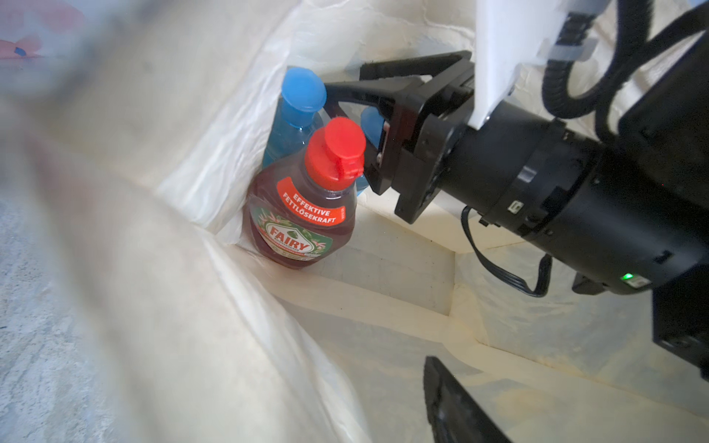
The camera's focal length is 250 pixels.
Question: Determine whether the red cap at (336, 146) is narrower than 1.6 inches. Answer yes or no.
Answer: yes

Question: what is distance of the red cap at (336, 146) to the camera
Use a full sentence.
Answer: The photo places the red cap at (336, 146) at a depth of 4.4 inches.

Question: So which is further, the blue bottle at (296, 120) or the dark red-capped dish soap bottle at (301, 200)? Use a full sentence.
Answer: Measured from the camera, the farther of the blue bottle at (296, 120) and the dark red-capped dish soap bottle at (301, 200) is the blue bottle.

